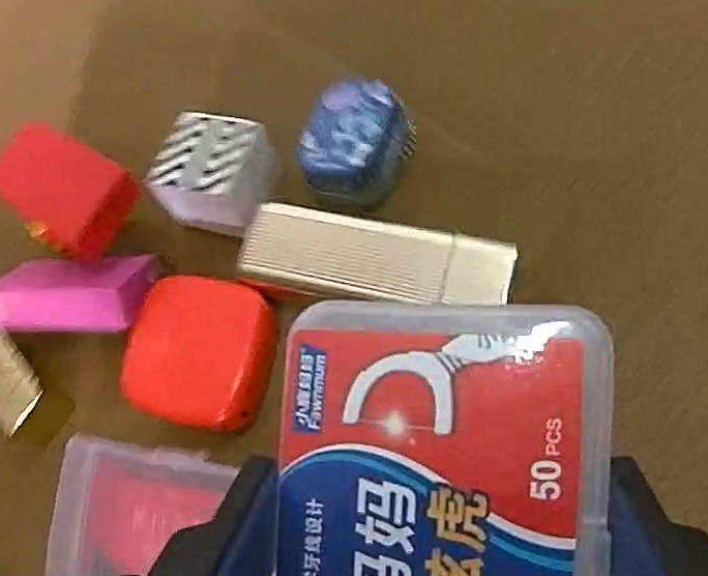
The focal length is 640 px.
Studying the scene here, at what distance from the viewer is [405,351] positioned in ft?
0.369

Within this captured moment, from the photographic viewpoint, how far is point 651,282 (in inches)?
7.13

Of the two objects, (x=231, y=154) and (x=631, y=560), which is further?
(x=231, y=154)

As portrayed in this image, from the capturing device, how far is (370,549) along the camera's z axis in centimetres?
10.2

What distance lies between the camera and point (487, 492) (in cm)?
10.1

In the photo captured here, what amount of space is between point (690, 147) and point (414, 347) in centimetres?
14.9

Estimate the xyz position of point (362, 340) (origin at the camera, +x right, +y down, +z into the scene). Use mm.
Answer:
(2, 10, 115)

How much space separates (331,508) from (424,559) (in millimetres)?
19

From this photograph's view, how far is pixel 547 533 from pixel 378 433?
0.034m

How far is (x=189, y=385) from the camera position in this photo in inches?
7.29

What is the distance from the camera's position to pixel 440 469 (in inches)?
4.09

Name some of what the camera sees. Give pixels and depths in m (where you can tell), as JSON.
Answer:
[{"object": "zigzag-striped cube", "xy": [212, 167], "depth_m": 0.201}, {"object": "pink box", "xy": [67, 296], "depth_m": 0.197}, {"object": "small gold block", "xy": [5, 395], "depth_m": 0.201}, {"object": "red cardboard box", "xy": [62, 188]}, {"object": "ribbed silver rectangular case", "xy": [378, 255]}, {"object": "brown wooden desk", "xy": [554, 17], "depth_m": 0.231}]

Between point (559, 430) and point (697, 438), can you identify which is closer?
point (559, 430)

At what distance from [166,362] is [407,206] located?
0.304 feet

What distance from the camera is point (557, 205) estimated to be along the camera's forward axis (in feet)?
0.647

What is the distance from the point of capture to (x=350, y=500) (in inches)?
4.16

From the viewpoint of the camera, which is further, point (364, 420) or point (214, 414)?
point (214, 414)

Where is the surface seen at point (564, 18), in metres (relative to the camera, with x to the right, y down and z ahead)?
(0.083, -0.111, 0.229)
